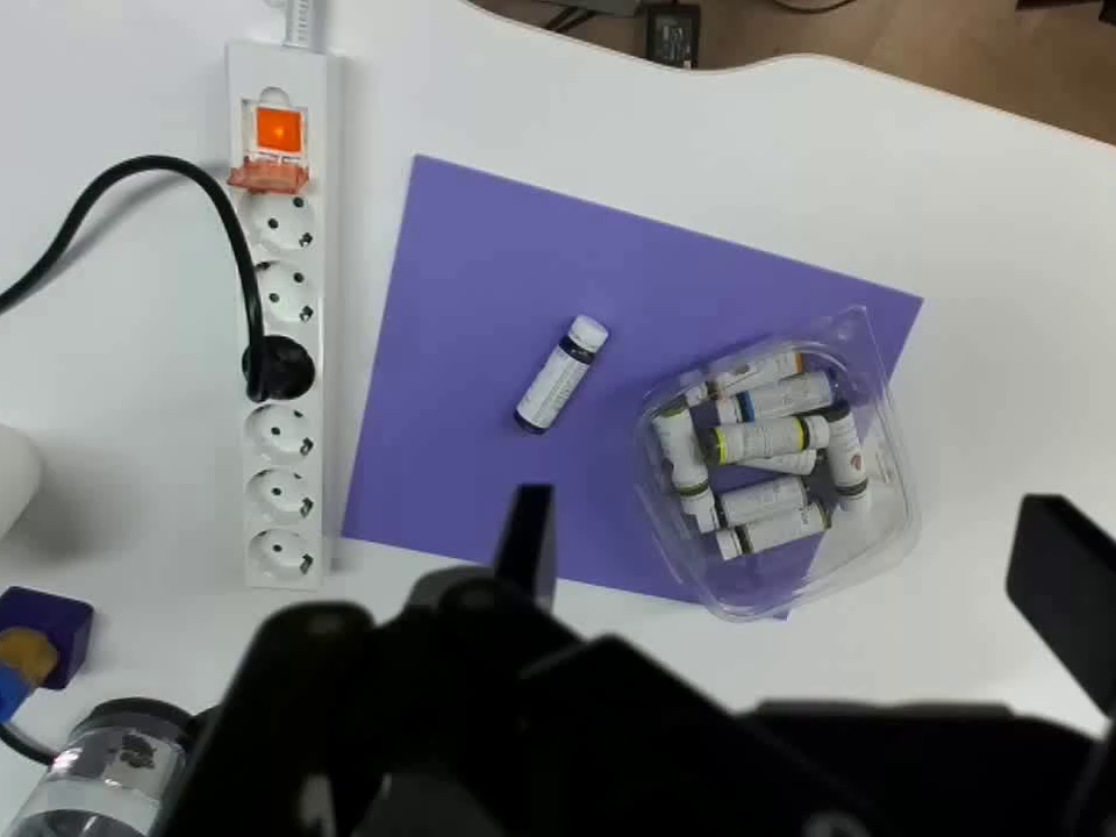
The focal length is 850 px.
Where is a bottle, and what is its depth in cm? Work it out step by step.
Position in the image: (792, 396)
Opposite edges: (718, 414), (832, 386)
Span in pixels = √((832 − 718)² + (414 − 386)²) = 117 px
Real span ≈ 7.4 cm
Depth = focal length × real span / span in pixels = 850 × 7.4 / 117 = 53.8 cm
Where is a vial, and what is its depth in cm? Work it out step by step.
Position in the image: (580, 344)
Opposite edges: (524, 428), (595, 322)
Span in pixels = √((595 − 524)² + (428 − 322)²) = 128 px
Real span ≈ 8.0 cm
Depth = focal length × real span / span in pixels = 850 × 8.0 / 128 = 53.1 cm
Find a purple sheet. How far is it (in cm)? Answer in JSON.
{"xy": [523, 257], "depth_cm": 51.4}
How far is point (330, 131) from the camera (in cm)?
44.7
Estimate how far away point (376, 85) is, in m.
0.465
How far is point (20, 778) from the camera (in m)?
0.634
